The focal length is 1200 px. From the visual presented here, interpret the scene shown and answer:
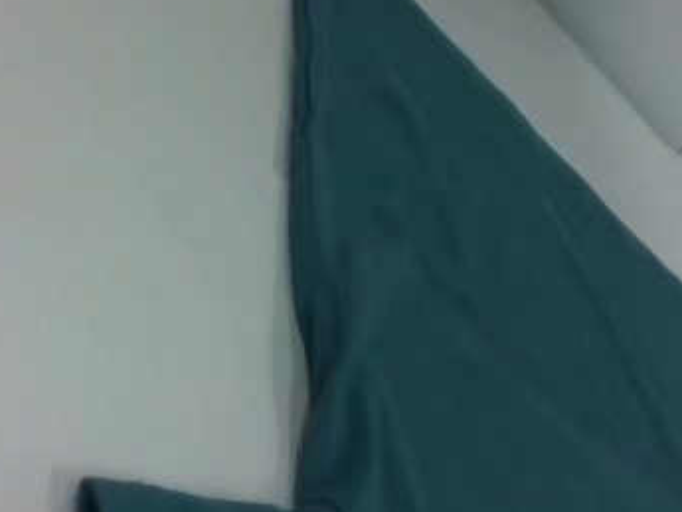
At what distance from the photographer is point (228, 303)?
1.140ft

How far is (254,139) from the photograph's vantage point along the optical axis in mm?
427

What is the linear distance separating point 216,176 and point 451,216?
6.94 inches

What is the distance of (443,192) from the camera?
0.55 m

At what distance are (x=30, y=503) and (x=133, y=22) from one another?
209 mm

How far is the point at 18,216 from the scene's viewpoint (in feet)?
0.96

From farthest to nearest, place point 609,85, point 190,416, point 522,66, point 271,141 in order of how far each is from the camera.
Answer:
1. point 609,85
2. point 522,66
3. point 271,141
4. point 190,416

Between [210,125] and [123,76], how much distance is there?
39 mm

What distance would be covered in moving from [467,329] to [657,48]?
25.39 inches

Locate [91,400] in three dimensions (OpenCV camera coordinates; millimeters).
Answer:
(-57, 33, 273)

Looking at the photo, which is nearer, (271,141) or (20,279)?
(20,279)

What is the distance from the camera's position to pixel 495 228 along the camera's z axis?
579 mm

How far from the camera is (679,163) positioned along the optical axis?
3.570ft

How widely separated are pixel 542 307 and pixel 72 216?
12.11 inches

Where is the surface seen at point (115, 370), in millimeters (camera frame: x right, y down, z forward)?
(-54, 28, 287)

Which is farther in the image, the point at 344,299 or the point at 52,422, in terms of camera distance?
the point at 344,299

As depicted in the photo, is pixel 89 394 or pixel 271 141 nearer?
pixel 89 394

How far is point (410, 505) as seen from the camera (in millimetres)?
358

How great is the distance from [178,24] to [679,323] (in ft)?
1.38

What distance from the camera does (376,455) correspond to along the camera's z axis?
35.8 centimetres

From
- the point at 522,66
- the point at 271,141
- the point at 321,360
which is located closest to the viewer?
the point at 321,360

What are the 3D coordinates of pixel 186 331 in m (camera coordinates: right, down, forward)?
(-0.042, 0.020, 0.322)

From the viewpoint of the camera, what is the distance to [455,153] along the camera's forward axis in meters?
0.60
